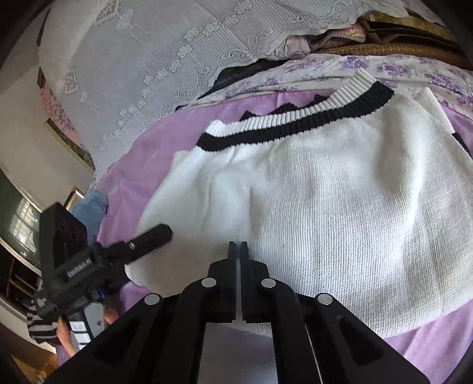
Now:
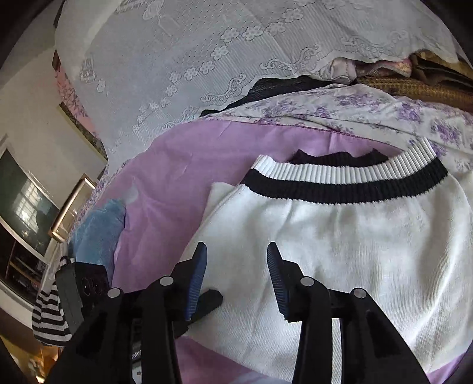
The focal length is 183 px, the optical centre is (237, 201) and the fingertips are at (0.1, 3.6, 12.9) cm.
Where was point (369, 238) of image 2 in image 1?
[306, 155]
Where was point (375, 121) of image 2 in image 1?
[318, 75]
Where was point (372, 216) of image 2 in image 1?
[309, 139]
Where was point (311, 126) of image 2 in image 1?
[261, 93]
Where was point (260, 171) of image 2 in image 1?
[211, 133]
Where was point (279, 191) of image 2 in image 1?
[226, 145]
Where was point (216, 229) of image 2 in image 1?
[170, 185]
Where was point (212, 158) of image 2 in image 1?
[179, 139]
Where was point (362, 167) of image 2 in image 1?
[302, 108]
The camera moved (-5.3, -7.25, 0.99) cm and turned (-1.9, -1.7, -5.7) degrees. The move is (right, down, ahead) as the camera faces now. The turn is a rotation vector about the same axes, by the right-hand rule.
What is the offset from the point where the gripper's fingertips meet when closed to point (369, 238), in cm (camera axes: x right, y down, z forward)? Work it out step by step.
Match in image 1: (306, 155)
Lens distortion: too large to triangulate
Estimated depth ≈ 13.7 cm
Right of the camera ≈ 12.5 cm
Down from the camera ≈ 3.5 cm
Offset = (right, down, depth) - fingertips = (12.5, 3.5, 13.7) - (0.1, 3.6, 12.9) = (12.4, -0.1, 0.8) cm
Between the fingers? no
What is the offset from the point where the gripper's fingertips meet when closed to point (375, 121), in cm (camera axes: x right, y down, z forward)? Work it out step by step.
Match in image 1: (318, 75)
Lens distortion: too large to triangulate
Estimated depth ≈ 19.7 cm
Right of the camera ≈ 20.7 cm
Down from the camera ≈ -12.1 cm
Offset = (right, down, depth) - fingertips = (20.7, -12.1, 19.7) - (0.1, 3.6, 12.9) = (20.6, -15.7, 6.8) cm
Between the fingers? no
